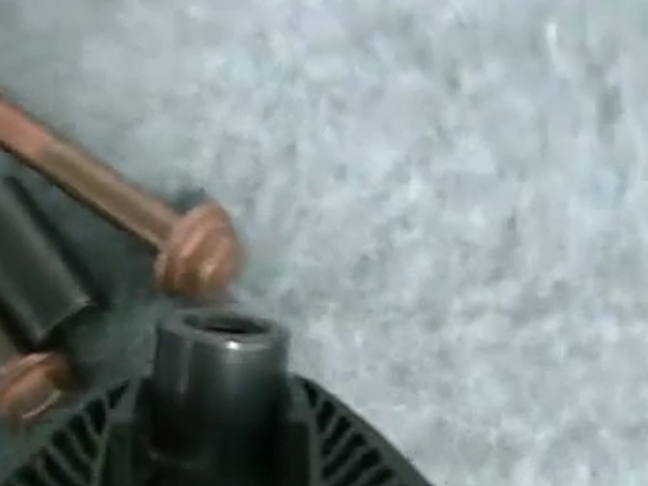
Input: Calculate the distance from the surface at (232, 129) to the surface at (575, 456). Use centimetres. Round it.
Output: 9
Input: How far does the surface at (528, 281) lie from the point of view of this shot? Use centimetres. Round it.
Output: 16
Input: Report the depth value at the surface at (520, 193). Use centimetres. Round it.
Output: 16
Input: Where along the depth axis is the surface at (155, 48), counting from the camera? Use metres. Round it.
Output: 0.18
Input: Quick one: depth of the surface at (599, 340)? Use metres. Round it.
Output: 0.16
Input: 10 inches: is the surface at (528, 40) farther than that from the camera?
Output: No.
